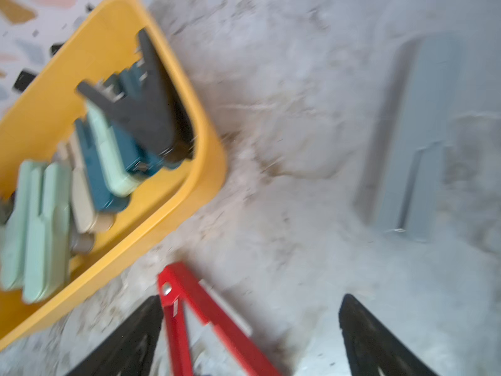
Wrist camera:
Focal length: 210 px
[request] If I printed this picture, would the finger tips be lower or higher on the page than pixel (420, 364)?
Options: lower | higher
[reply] higher
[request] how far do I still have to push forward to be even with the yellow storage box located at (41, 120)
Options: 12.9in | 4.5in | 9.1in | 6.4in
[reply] 9.1in
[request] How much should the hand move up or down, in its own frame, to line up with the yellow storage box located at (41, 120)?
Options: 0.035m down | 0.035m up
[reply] 0.035m up
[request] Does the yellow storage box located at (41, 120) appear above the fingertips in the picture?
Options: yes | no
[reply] yes
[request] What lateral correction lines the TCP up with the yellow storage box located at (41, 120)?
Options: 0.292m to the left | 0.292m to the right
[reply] 0.292m to the left
